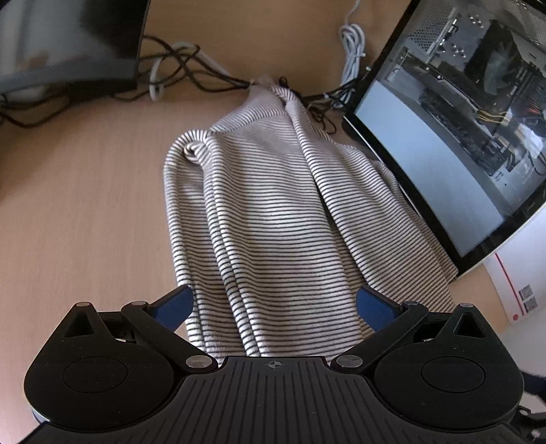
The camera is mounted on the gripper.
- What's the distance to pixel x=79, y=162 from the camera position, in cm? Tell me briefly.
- From the viewpoint of this photo, pixel x=79, y=162 is 19.5 cm away.
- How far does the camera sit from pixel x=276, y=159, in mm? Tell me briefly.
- The camera sees pixel x=276, y=159 at a depth of 259 mm.
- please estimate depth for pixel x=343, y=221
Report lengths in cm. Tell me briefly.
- From the viewpoint of this photo, pixel x=343, y=221 is 24.5 cm away.
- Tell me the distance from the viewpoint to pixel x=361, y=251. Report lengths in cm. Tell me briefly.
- Looking through the camera, pixel x=361, y=251 is about 23.8 cm away.
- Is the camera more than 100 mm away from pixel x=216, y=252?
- Yes.
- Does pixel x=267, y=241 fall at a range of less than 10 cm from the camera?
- No.
